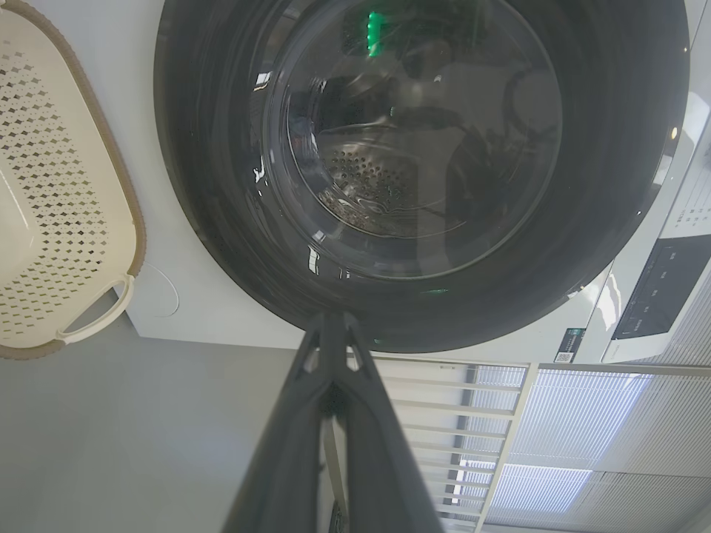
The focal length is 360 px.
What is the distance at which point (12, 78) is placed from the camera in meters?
0.32

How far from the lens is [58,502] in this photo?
44.6 cm

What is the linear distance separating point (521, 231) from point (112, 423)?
624 millimetres

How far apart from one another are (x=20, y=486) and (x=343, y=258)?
0.46 metres

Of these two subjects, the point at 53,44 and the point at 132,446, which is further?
the point at 132,446

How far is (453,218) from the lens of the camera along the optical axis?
39.9 centimetres

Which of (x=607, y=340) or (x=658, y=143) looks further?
(x=607, y=340)

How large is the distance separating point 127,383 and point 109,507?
7.23 inches

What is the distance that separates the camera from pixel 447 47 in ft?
1.05

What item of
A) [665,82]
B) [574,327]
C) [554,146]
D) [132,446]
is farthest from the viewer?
[132,446]

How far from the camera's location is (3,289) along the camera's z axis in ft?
1.20

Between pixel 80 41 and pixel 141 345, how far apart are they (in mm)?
454

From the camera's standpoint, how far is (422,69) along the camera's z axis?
336 millimetres

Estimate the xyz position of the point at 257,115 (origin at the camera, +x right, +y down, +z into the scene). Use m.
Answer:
(-0.093, -0.143, 0.338)

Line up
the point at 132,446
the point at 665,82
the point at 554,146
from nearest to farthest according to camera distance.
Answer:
1. the point at 665,82
2. the point at 554,146
3. the point at 132,446

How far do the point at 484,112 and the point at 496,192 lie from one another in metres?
0.08

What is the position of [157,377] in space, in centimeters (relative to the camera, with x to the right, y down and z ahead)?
(-35.4, 20.0, 64.2)

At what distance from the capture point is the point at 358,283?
0.42m

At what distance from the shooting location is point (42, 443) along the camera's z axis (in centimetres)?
42.5

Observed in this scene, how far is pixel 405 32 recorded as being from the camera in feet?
1.05

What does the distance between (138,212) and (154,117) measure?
11.6 cm

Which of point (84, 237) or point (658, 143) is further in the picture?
point (84, 237)

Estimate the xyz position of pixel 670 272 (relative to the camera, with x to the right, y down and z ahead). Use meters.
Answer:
(0.336, 0.007, 0.392)
